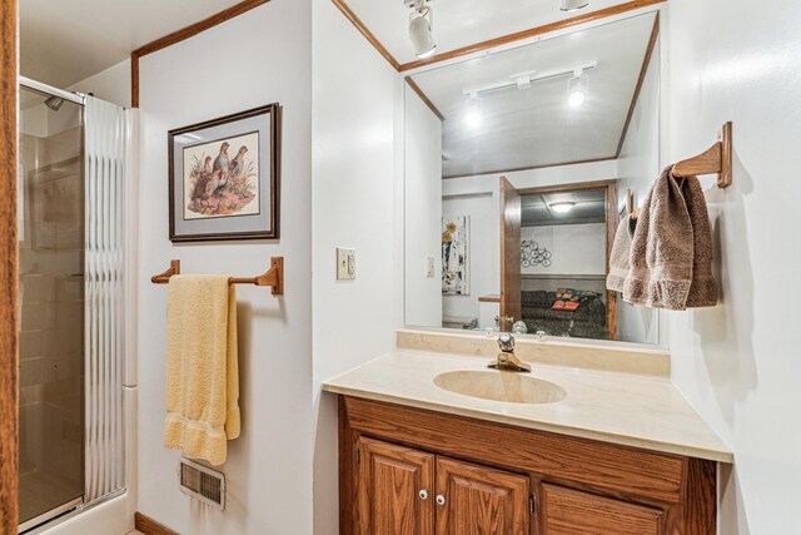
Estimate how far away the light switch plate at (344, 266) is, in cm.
140.4
